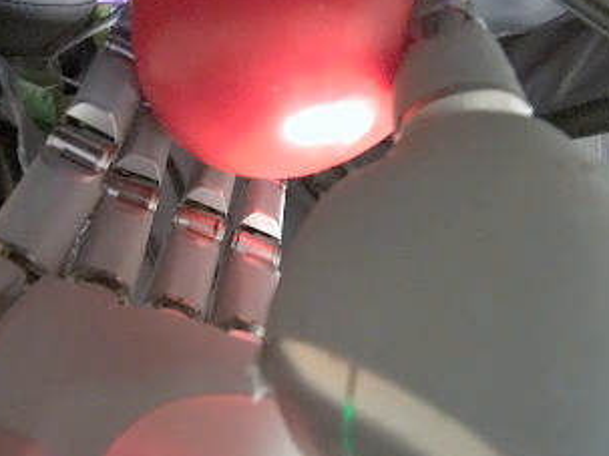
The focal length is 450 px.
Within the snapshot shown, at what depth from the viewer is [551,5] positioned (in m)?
0.211

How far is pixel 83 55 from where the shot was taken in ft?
0.832

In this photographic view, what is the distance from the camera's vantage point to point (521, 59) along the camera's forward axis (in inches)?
9.83

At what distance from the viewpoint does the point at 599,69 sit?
214 mm

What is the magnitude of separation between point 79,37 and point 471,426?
24.7 cm

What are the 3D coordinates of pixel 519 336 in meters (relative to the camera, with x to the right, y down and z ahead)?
(0.022, 0.011, 0.055)

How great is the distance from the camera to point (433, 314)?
5.6cm

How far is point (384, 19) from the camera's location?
0.096m

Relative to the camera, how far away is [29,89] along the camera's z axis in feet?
0.768

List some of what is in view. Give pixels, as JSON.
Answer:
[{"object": "ball", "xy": [268, 19]}]

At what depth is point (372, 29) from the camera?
0.096 metres

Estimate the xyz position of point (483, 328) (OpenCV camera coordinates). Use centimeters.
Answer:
(1.9, 1.0, 5.5)
